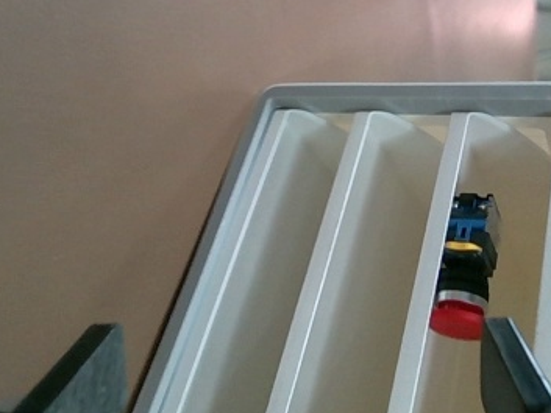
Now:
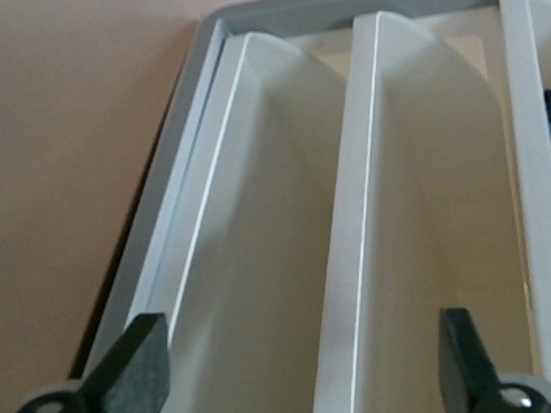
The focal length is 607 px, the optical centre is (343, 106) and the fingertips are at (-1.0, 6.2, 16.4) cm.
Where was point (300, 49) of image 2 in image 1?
[325, 120]
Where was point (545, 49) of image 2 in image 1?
[480, 151]
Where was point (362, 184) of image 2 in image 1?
[330, 243]
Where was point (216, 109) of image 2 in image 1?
[260, 164]
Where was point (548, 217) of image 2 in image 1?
[427, 287]
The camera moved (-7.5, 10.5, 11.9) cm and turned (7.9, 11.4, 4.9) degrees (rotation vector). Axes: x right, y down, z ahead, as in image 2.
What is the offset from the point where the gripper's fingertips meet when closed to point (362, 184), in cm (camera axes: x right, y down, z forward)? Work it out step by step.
Match in image 1: (330, 243)
Lens distortion: small
With the camera's turn undone = (330, 243) rotated by (-7.9, -11.4, -4.9) degrees = (220, 345)
Parallax in y = 345 - 184 = 161 px
Pixels from centre = 345 - 106 = 239 px
Depth = (focal length * move down - pixels from centre * move ahead) / parallax = (607 * 10.5 - 239 * 11.9) / 161 = (6373.5 - 2844.1) / 161 = 3529.4 / 161 = 21.9 cm
Right of the camera = (x - centre x) * depth / focal length = (362 - 343) * 21.9 / 607 = 0.7 cm
Down from the camera = (y - centre y) * depth / focal length = (184 - 106) * 21.9 / 607 = 2.8 cm
Offset = (right, down, depth) - fingertips = (0.7, 2.8, 21.9) - (-1.0, 6.2, 16.4) = (1.7, -3.4, 5.5) cm
Between the fingers? no
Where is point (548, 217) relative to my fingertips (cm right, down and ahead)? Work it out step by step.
Match in image 1: (427, 287)
Lens distortion: small
With the camera's turn undone = (427, 287) rotated by (-7.9, -11.4, -4.9) degrees = (326, 377)
Parallax in x = 326 - 548 = -222 px
Pixels from centre = 326 - 343 = -17 px
Depth = (focal length * move right - pixels from centre * move ahead) / parallax = (607 * (-7.5) - (-17) * 11.9) / (-222) = (-4552.5 - (-202.3)) / (-222) = -4350.2 / (-222) = 19.6 cm
Right of the camera = (x - centre x) * depth / focal length = (548 - 343) * 19.6 / 607 = 6.6 cm
Down from the camera = (y - centre y) * depth / focal length = (217 - 106) * 19.6 / 607 = 3.6 cm
Offset = (right, down, depth) - fingertips = (6.6, 3.6, 19.6) - (-1.0, 6.2, 16.4) = (7.6, -2.6, 3.2) cm
Between the fingers? no
